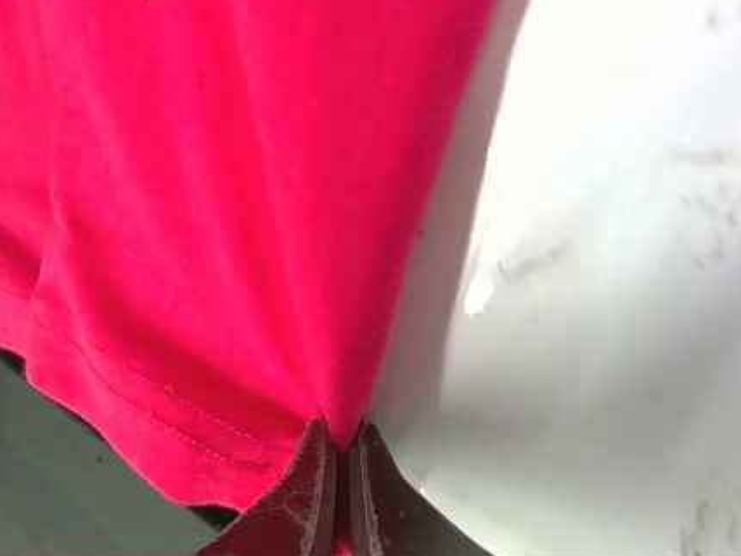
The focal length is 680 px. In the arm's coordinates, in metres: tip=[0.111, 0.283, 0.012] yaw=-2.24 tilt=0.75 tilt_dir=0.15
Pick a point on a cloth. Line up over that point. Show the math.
Cloth: at (194, 120)
Spot straight below the gripper: (355, 430)
Error right in the image: about -0.033 m
Error up in the image: about 0.066 m
Image right, in the arm's axes = (cos(yaw), sin(yaw)) = (cos(-2.24), sin(-2.24)) = (-0.620, -0.784)
Image up, in the arm's axes = (-sin(yaw), cos(yaw)) = (0.784, -0.620)
Move = error right * image right + error up * image up = -0.033 * (-0.620, -0.784) + 0.066 * (0.784, -0.620) = (0.072, -0.015) m
Target = tip + move = (0.111, 0.283) + (0.072, -0.015) = (0.183, 0.268) m
Distance to move = sqrt(0.072^2 + (-0.015)^2) = 0.074 m
Lined up already (within 0.02 m)? 0.074 >= 0.02, so no
